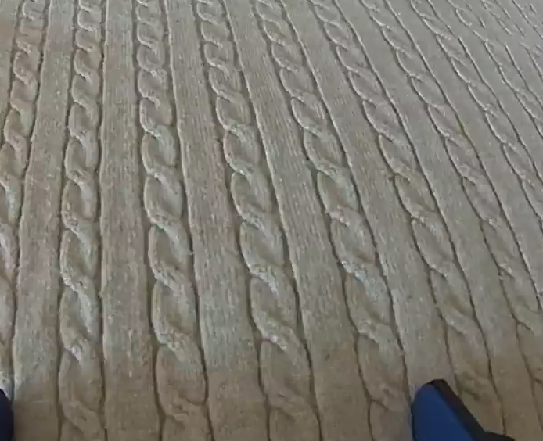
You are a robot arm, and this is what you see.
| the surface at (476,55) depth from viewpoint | 222mm. |
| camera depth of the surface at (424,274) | 146mm. |
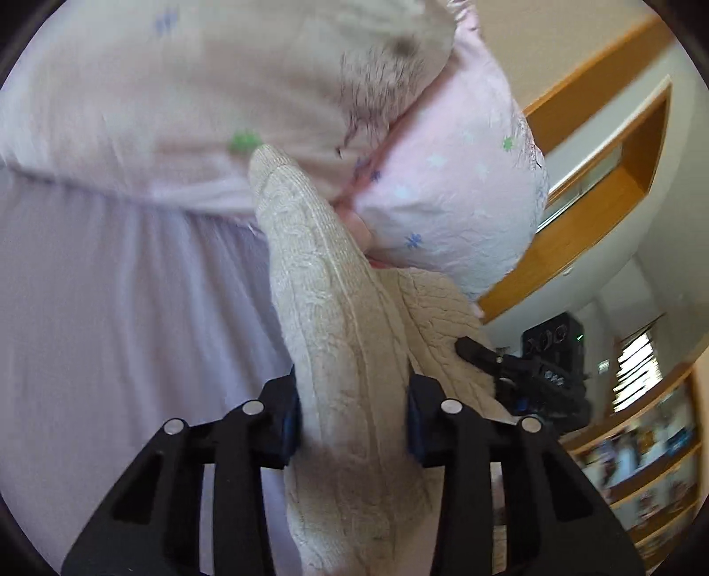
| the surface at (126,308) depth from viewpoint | 124mm. |
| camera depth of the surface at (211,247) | 196mm. |
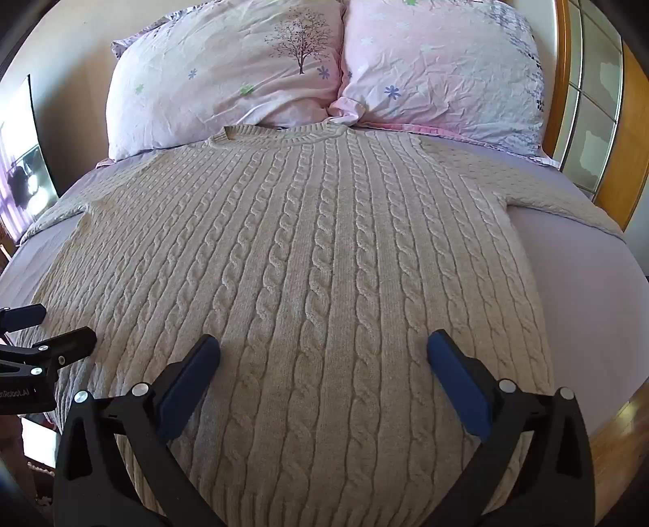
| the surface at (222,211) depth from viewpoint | 187mm. |
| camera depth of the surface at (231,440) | 74mm. |
